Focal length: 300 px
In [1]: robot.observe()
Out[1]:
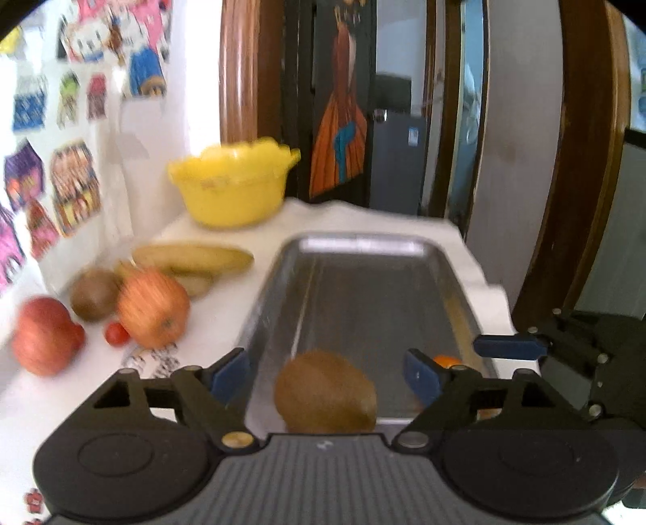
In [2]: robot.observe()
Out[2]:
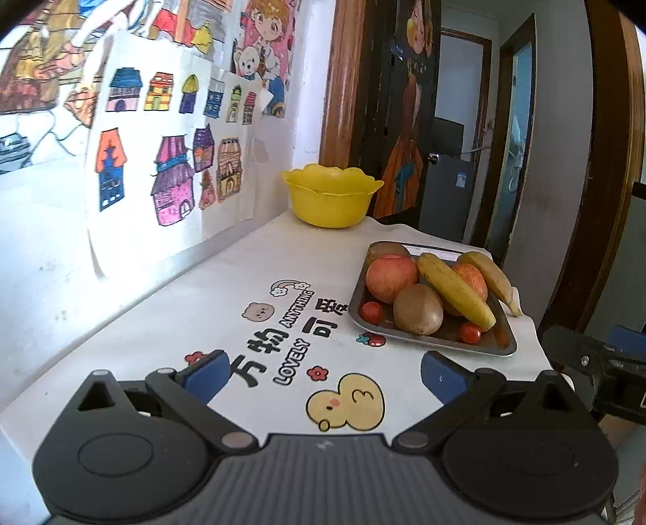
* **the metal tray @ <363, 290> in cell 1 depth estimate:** 315 millimetres
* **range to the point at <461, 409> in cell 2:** 67 millimetres
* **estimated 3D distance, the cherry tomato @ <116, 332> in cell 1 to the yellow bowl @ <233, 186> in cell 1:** 244 millimetres
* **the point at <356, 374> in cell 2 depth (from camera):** 255 millimetres
